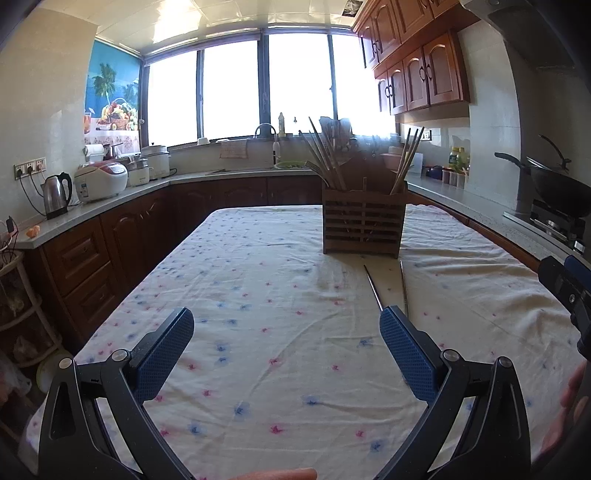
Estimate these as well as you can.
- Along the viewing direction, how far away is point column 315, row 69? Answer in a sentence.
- Relative to the camera, point column 315, row 69 sits at a depth of 172 cm.
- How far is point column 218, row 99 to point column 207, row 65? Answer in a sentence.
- In the real scene, point column 218, row 99 and point column 207, row 65 are separated by 45 cm, point to point.
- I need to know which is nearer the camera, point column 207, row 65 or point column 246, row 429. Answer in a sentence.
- When point column 207, row 65 and point column 246, row 429 are compared by distance to the camera, the closer is point column 246, row 429.
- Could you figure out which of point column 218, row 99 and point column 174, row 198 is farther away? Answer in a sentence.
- Of point column 218, row 99 and point column 174, row 198, the one with the larger depth is point column 218, row 99.
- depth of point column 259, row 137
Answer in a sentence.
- The distance between the lens and point column 259, row 137 is 185 cm.
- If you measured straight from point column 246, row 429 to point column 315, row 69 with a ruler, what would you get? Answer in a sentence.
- Taking depth into account, point column 246, row 429 and point column 315, row 69 are 243 cm apart.
